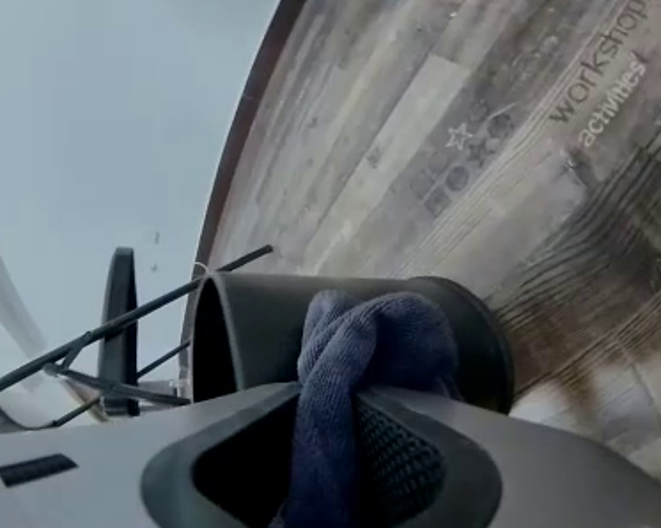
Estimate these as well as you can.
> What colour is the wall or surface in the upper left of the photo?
It is a pale greyish blue.
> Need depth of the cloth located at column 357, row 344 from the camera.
10.3 centimeters
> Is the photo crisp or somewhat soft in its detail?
The photo is somewhat soft, with fine details looking smeared.
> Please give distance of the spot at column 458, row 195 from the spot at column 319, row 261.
30.9 centimeters
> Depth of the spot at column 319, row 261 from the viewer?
53.8 centimeters
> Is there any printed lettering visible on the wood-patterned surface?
Yes, there is.
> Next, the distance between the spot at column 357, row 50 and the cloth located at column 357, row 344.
60.4 centimeters
